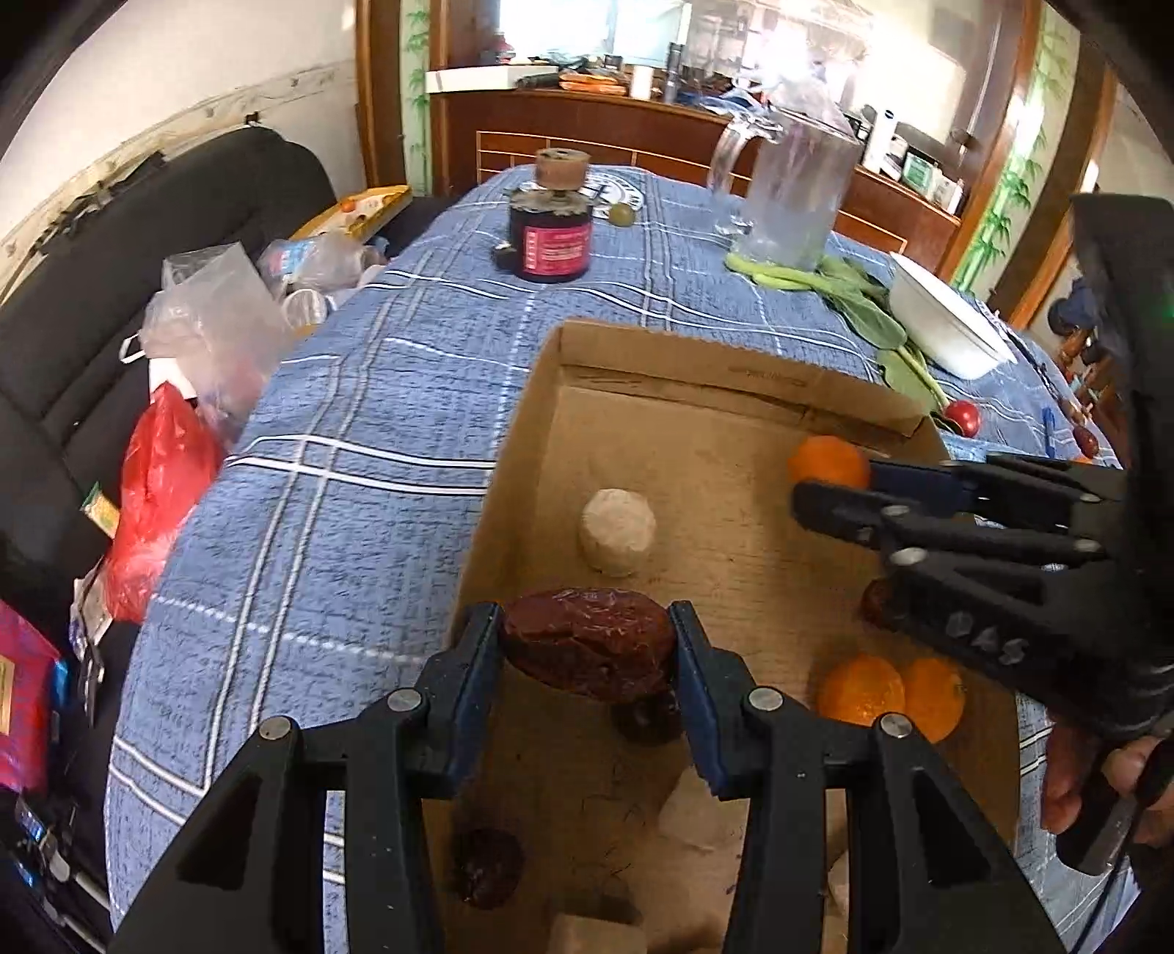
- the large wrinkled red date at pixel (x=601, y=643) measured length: 0.040 m
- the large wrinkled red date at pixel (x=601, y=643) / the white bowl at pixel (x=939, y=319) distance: 0.354 m
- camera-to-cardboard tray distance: 0.209 m
